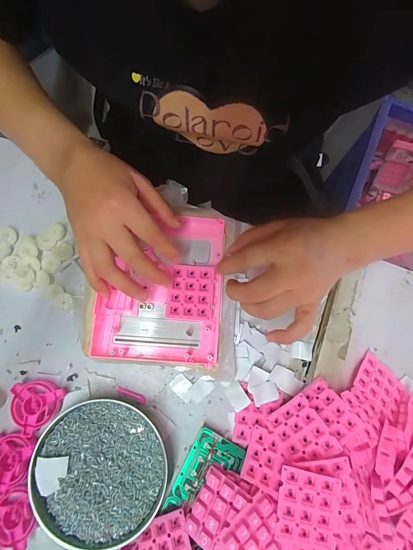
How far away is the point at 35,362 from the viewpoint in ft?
1.040

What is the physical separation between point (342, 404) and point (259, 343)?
10.2 centimetres

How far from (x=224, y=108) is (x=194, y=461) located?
0.349m

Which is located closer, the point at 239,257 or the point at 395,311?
the point at 239,257

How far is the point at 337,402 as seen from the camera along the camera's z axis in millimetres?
281

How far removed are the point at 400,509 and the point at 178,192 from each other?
394 millimetres

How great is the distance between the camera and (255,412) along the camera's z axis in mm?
304

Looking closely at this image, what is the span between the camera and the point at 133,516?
273 millimetres

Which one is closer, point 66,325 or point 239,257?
point 239,257

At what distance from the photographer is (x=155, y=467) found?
29.0cm

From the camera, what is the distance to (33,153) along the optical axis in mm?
272

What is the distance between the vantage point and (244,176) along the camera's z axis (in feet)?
1.467

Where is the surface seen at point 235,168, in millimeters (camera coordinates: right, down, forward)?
(47, -175, 447)

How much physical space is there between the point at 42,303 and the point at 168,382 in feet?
0.589

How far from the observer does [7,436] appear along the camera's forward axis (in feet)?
0.959

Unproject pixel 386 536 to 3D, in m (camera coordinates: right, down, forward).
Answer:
(0.165, 0.239, 0.248)

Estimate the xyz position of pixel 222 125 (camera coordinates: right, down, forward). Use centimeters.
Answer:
(1.4, -13.4, 24.5)

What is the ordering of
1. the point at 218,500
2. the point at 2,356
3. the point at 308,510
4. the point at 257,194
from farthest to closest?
the point at 257,194, the point at 2,356, the point at 218,500, the point at 308,510

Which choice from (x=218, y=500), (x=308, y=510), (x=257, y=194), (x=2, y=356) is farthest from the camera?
(x=257, y=194)

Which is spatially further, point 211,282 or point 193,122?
point 211,282

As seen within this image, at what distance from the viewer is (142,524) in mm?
269

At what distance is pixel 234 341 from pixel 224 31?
290 millimetres

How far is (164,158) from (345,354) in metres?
0.374
